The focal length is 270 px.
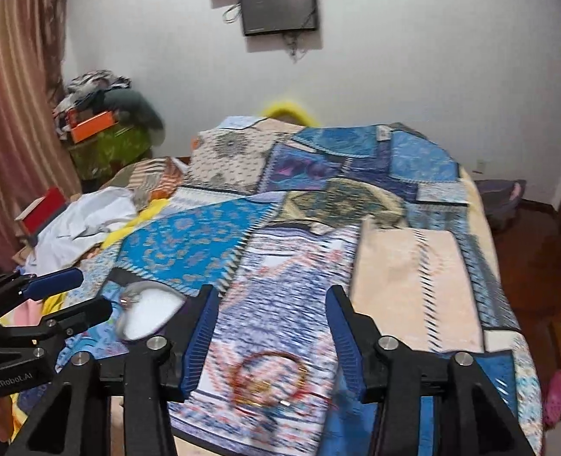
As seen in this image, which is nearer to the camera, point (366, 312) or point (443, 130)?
point (366, 312)

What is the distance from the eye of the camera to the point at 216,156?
0.690 m

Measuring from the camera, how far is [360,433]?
0.153 meters

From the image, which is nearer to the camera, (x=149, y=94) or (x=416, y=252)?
(x=416, y=252)

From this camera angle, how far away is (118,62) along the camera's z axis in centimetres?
136.8

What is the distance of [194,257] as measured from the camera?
385 millimetres

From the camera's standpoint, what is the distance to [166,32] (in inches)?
47.59

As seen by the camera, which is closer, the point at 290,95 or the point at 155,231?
the point at 155,231

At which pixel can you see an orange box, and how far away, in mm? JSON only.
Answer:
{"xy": [93, 121], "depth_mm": 1191}

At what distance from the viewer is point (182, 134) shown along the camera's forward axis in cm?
166.6

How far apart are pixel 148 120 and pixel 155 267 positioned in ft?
5.114

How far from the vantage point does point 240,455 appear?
0.139 m

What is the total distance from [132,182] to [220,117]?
2.440 ft

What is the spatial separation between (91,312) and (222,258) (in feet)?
0.800

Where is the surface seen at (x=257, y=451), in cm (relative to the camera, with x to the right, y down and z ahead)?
(-1.5, 16.4, 14.3)

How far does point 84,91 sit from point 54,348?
1.836m

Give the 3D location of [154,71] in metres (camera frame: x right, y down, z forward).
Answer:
(-0.827, -1.040, 1.396)

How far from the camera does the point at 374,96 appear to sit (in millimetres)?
1258
